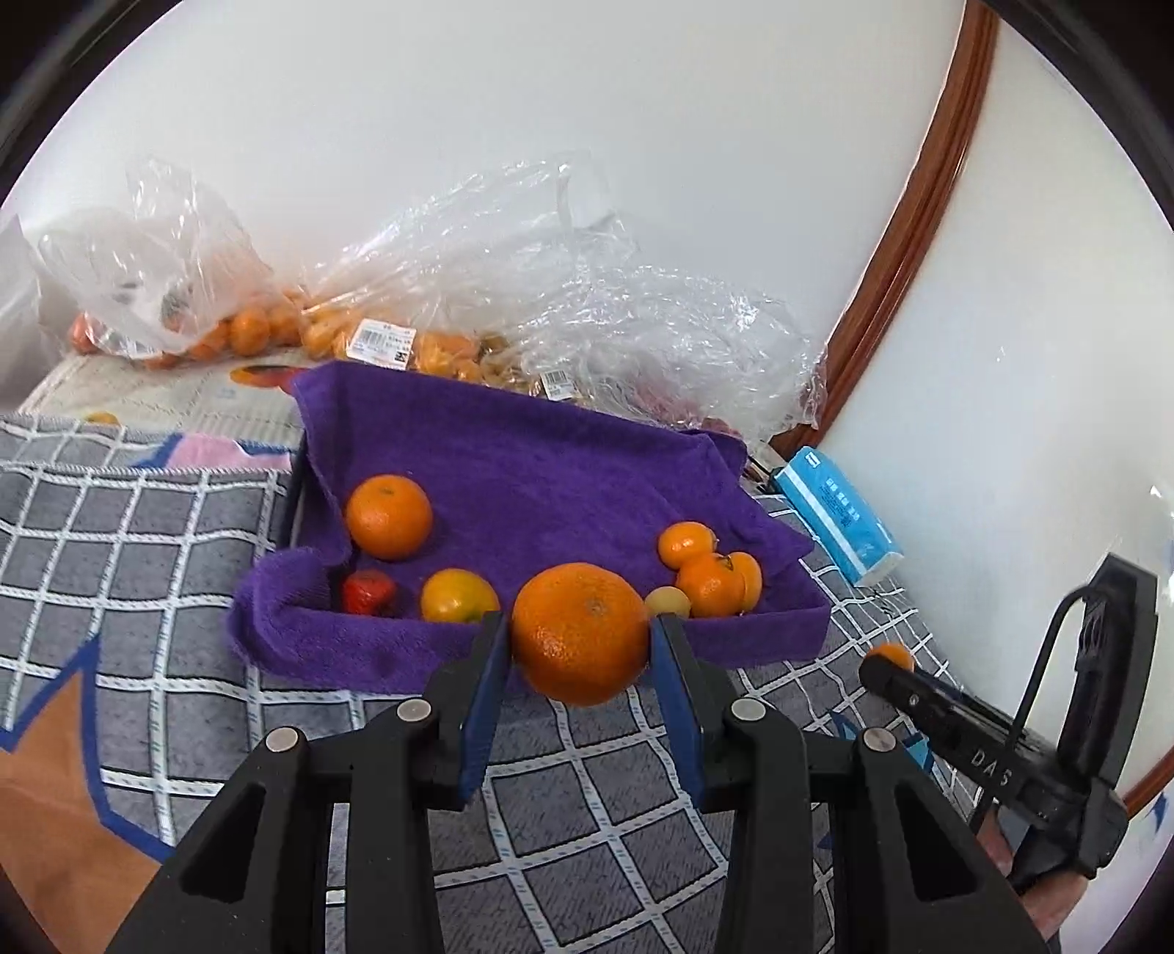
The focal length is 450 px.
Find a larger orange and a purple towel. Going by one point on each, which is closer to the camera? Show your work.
Larger orange: at (580, 624), depth ≈ 11.1 cm
Purple towel: at (532, 485), depth ≈ 29.8 cm
Depths: 11.1 < 29.8
Closer: larger orange
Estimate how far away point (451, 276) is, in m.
0.335
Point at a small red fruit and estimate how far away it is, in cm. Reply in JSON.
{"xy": [368, 591], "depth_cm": 16.0}
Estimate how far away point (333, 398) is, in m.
0.230
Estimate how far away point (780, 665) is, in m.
0.259
